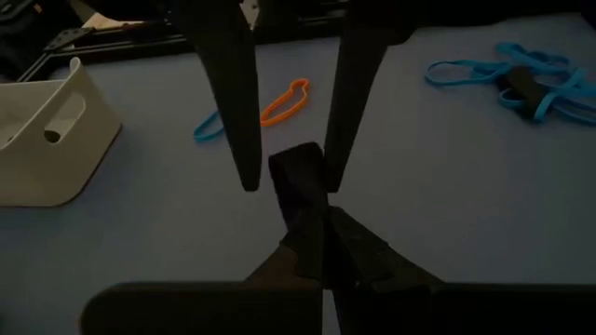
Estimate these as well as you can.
(1) What's the camera's distance to point x=279, y=132? Reply in plain English.
Solution: The camera is separated from point x=279, y=132 by 12.0 in.
(2) Can you estimate how far point x=279, y=132 is from point x=374, y=180? Reply in plain English.
Solution: The vector from point x=374, y=180 to point x=279, y=132 has a length of 4.3 in.
(3) Which is at a greater distance from the camera, point x=345, y=247 or point x=248, y=182? Reply in plain English.
Solution: For point x=345, y=247 versus point x=248, y=182, the deeper object is point x=248, y=182.
(4) Estimate the distance between the camera and point x=196, y=113. Reply in plain English.
Solution: The distance between the lens and point x=196, y=113 is 13.6 in.
